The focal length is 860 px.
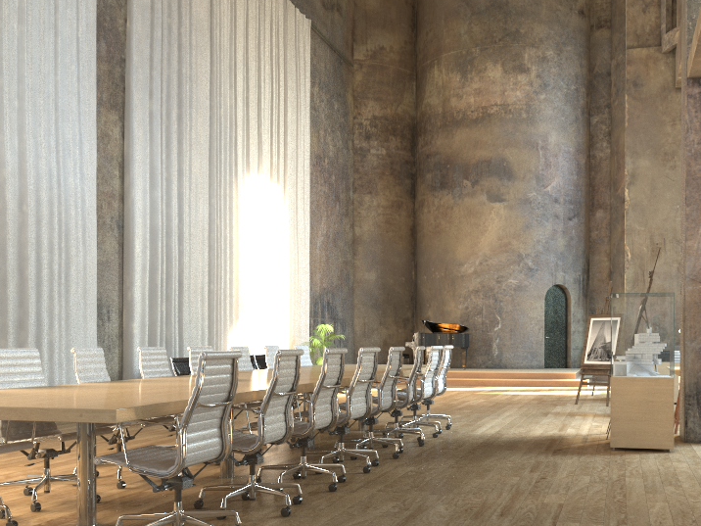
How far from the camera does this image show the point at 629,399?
8203 mm

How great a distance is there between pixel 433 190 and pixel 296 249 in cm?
613

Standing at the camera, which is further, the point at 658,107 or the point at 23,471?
the point at 658,107

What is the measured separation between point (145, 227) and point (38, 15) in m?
3.44

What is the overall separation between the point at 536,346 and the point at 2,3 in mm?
15965

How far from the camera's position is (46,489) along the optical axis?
5699mm

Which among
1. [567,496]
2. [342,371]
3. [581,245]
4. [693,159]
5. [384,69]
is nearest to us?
[567,496]

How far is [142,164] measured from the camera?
539 inches

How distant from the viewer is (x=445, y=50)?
24.3 meters

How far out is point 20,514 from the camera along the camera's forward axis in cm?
527

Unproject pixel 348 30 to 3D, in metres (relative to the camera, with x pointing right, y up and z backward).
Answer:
(-0.05, 6.36, -24.61)

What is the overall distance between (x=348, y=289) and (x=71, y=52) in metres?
12.9

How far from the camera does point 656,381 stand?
8.15 meters

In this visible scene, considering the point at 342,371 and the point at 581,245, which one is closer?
the point at 342,371

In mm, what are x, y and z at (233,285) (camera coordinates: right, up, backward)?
(-2217, -443, -16487)

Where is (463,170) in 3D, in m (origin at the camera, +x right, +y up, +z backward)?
(3.08, 2.48, -23.67)

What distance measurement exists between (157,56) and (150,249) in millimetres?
3078

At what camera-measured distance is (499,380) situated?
2028 cm

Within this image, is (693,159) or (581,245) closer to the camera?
(693,159)

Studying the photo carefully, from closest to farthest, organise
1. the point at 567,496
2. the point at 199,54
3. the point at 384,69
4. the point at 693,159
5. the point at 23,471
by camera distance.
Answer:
the point at 567,496, the point at 23,471, the point at 693,159, the point at 199,54, the point at 384,69

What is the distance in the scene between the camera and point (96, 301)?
12.4 metres

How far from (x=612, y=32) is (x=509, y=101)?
3.86 m

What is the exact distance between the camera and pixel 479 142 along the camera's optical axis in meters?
23.5
